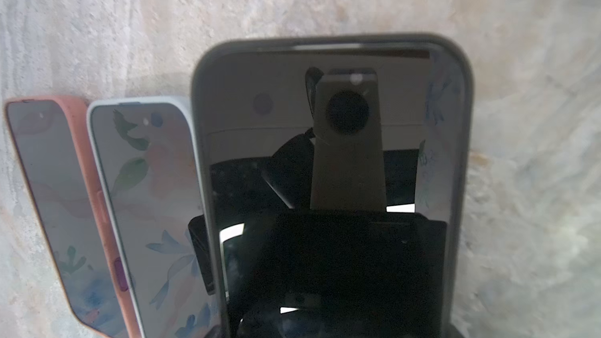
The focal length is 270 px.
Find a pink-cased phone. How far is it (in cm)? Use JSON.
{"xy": [45, 119], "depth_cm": 14.4}
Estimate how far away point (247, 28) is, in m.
0.098
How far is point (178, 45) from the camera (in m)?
0.113
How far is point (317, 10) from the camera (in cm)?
8.7
